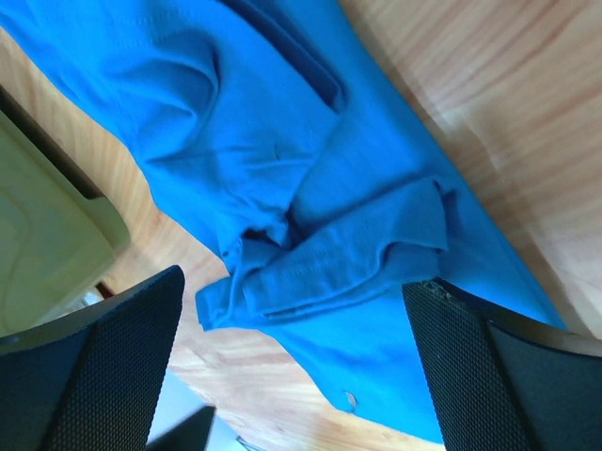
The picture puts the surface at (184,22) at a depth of 13.0 centimetres.
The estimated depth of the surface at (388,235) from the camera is 12.7 centimetres.
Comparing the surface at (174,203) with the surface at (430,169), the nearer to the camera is the surface at (430,169).
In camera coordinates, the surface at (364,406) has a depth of 23.9 centimetres.
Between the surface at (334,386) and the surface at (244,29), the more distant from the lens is the surface at (334,386).
